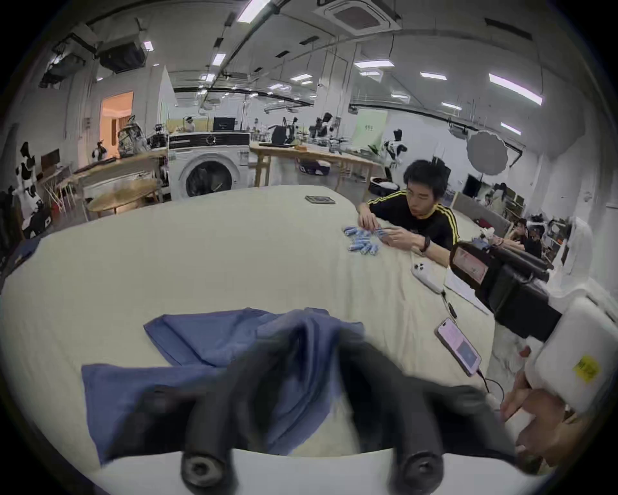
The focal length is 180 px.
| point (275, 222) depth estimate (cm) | 62.7 |
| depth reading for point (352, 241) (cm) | 62.0 |
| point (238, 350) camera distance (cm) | 25.1 |
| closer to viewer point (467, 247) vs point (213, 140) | point (467, 247) |
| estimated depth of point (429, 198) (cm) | 66.2 |
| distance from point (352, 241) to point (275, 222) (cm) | 27.6 |
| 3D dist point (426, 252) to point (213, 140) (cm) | 136.4 |
